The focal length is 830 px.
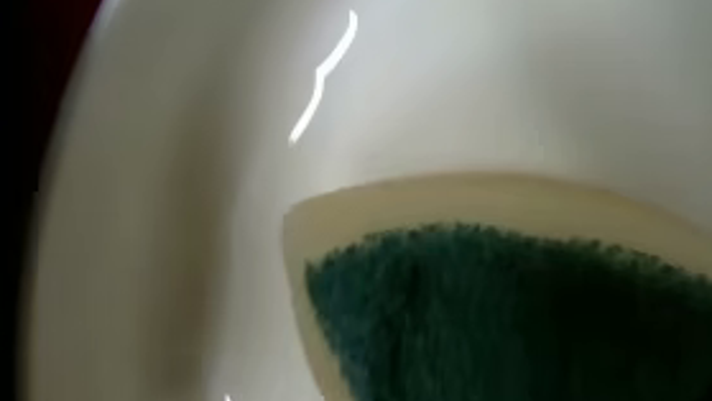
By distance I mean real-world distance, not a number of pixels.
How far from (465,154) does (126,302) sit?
0.05 meters

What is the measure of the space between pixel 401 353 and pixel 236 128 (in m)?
0.04

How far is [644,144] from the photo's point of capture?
105 millimetres

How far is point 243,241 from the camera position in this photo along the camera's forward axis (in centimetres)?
11.2

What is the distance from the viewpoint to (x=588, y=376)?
0.09 m

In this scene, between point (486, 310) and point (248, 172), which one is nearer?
point (486, 310)

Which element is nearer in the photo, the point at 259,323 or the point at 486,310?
the point at 486,310

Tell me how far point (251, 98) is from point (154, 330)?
3.2 centimetres

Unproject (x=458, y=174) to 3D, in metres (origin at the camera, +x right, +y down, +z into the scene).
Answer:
(0.013, -0.003, 0.106)

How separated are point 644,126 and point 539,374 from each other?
0.04m

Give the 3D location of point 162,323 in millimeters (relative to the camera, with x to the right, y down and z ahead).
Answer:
(-24, 16, 113)

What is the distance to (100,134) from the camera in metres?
0.10

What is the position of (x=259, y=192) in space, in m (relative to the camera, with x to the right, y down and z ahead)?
(-0.012, -0.001, 0.111)

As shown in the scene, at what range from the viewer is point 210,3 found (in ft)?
0.35

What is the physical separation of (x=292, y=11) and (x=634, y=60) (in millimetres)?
44

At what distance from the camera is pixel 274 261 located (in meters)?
0.11

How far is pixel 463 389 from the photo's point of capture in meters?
0.09

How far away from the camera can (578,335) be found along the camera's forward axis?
3.48 inches

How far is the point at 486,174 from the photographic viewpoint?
10.5 cm

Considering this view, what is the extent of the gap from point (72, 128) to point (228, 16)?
0.02m
